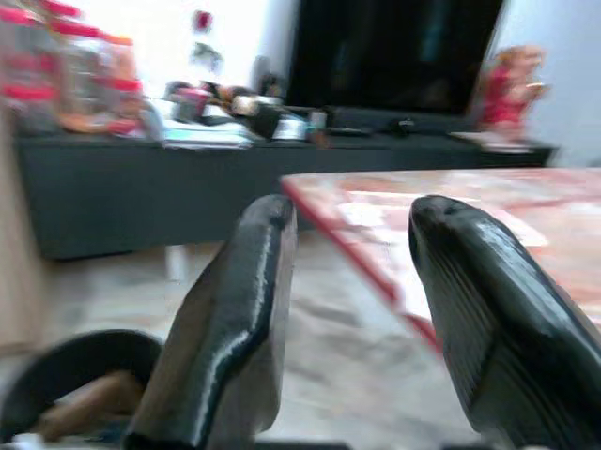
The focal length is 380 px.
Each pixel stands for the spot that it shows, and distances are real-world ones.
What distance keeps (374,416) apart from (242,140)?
2.655 ft

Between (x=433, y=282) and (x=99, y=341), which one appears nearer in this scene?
(x=433, y=282)

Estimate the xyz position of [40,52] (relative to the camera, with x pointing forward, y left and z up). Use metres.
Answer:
(0.919, 0.623, 0.397)

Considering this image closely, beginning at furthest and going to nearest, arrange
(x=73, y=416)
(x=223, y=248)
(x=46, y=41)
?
(x=46, y=41), (x=73, y=416), (x=223, y=248)

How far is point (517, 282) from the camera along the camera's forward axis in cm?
6.0

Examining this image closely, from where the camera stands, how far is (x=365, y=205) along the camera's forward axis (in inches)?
17.66

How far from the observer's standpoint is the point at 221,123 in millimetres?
1067

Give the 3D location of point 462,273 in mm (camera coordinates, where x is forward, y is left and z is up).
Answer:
(68, -29, -10)

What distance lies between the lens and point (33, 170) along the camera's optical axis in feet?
2.966

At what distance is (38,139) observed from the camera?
2.935 ft

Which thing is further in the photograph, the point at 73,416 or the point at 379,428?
the point at 379,428

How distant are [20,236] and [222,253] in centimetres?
102.3

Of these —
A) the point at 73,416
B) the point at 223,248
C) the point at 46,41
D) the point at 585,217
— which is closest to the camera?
the point at 223,248

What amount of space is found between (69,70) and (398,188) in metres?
0.886

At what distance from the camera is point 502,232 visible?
0.233ft

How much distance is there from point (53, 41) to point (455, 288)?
1.134 meters

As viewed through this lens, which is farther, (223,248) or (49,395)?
(49,395)

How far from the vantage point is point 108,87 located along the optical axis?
101.6cm

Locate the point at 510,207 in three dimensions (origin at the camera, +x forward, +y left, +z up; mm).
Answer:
(531, -292, 14)

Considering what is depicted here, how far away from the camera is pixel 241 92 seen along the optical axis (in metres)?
1.365

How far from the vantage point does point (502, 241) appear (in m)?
0.068

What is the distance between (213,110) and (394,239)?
2.841ft

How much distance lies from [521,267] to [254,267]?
44 millimetres
